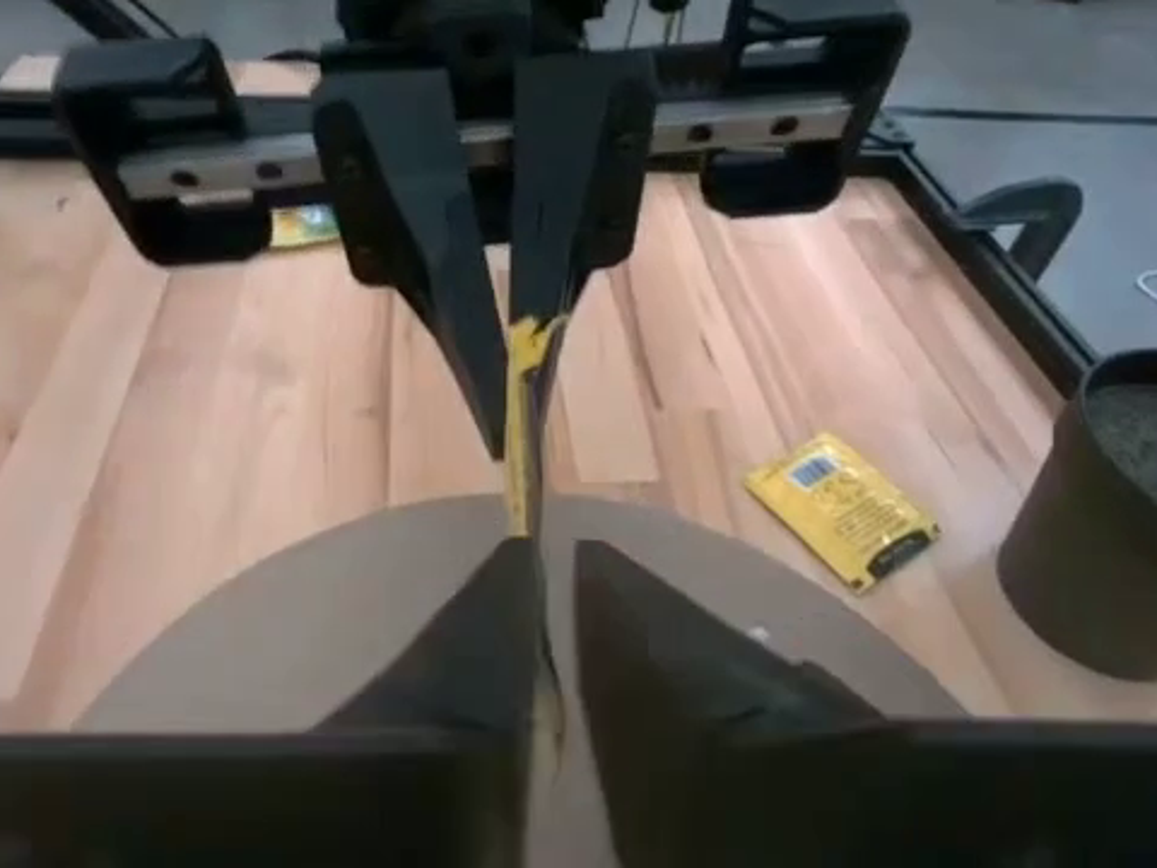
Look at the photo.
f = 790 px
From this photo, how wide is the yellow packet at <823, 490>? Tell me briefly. Looks like 72 mm.
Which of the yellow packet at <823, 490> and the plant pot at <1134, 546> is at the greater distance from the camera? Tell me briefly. The farther one is the yellow packet.
